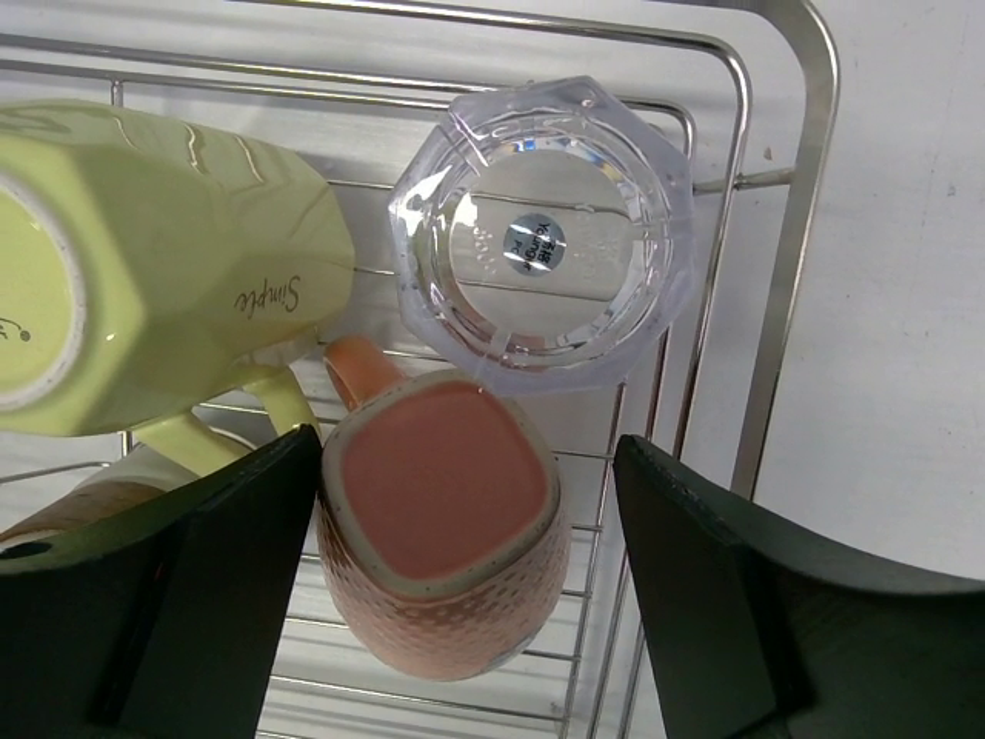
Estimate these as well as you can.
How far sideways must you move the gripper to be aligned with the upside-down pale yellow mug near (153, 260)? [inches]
About 2.4 in left.
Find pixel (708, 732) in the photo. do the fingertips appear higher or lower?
The fingertips are higher in the photo.
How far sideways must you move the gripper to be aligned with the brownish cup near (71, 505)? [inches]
About 4.5 in left.
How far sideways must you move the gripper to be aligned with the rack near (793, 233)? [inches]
About 2.8 in right.
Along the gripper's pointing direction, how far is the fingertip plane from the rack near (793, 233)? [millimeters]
24 mm or so.
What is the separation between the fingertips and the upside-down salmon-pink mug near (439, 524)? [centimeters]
2.4 cm from the fingertips.
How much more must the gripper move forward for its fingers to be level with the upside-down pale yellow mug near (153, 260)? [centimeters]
0.9 cm from the fingertips.
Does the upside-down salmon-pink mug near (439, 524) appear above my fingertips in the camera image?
No.
